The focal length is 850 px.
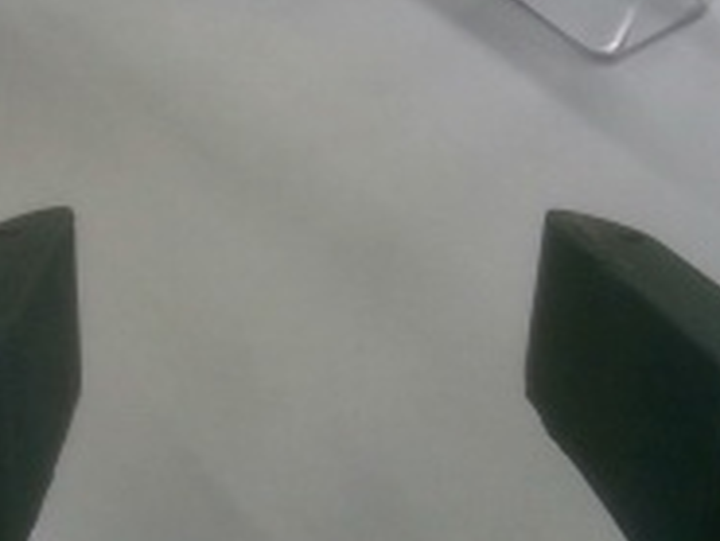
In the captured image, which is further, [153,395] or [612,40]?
[612,40]

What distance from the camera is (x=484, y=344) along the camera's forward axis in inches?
7.65

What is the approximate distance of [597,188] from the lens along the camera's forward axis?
229 mm

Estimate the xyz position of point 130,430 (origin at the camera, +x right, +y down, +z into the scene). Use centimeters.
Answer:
(-4.6, 3.2, 16.5)

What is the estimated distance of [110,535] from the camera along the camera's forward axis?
15.3cm

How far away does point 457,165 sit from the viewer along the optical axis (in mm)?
224

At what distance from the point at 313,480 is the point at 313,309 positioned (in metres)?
0.039

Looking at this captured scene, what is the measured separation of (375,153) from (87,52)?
0.274 ft

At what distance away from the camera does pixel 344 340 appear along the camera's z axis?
0.614 ft

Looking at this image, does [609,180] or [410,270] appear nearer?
[410,270]

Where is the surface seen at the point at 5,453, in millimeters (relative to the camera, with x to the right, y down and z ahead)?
(-30, 16, 69)

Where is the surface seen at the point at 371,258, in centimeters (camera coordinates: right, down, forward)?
(0.2, -0.3, 20.1)

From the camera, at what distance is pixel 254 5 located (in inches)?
9.63

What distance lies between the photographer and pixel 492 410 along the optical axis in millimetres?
185

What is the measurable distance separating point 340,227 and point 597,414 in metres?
0.117

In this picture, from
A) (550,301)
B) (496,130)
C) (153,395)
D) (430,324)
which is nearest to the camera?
(550,301)

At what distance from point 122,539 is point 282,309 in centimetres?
5.9

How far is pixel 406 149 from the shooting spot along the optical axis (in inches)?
8.80

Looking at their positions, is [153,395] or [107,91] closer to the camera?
[153,395]

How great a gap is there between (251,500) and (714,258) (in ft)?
0.430

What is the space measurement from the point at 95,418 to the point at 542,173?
0.130 metres

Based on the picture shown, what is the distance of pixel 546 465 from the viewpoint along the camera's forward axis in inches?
7.12

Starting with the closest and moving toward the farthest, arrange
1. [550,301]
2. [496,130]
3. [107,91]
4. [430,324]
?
[550,301] < [430,324] < [107,91] < [496,130]
